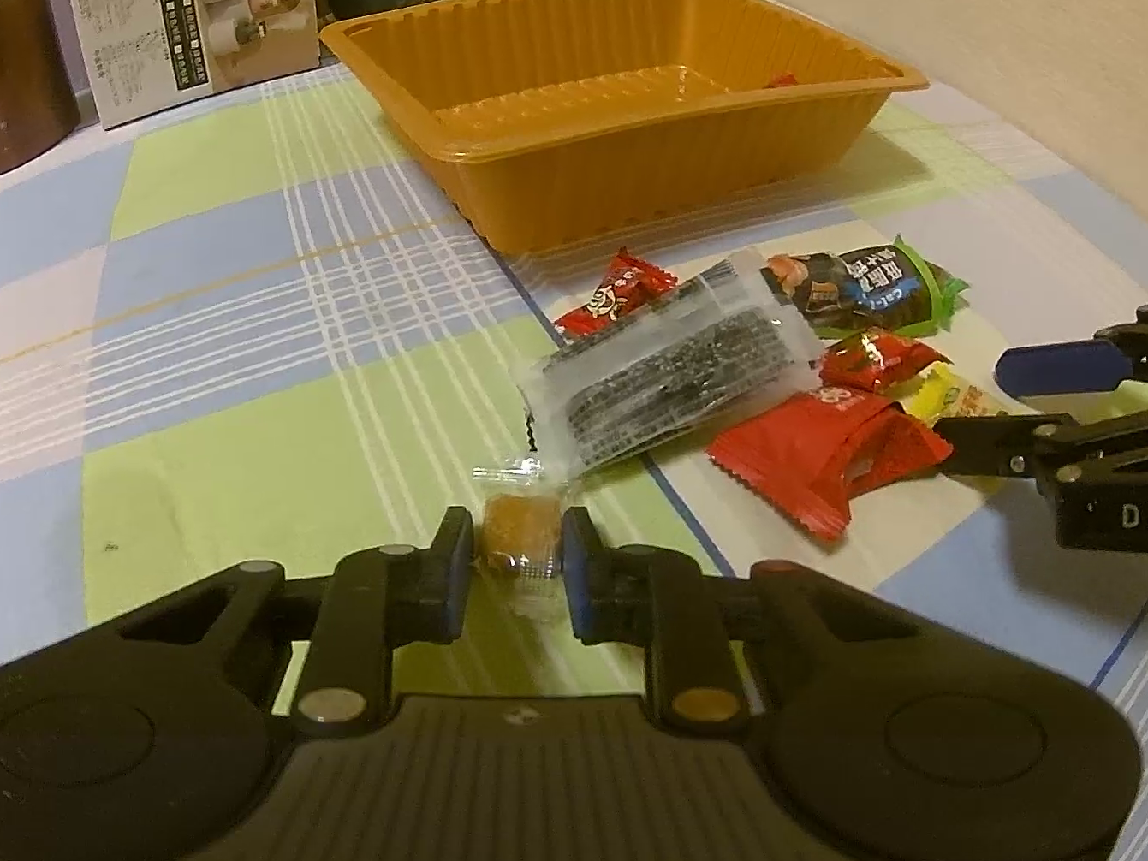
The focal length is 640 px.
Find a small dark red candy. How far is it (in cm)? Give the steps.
Position in the image: (629, 282)
Edge pixels: (556, 320), (653, 264)
Apparent size = √((653 − 556)² + (320 − 264)²) = 112 px
Actual size ≈ 4.0 cm
Depth = focal length × actual size ÷ apparent size = 640 × 4.0 ÷ 112 = 22.9 cm
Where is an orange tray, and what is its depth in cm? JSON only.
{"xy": [672, 128], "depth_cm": 22.5}
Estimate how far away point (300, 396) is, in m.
0.209
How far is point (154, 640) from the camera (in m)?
0.070
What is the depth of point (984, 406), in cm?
18.0
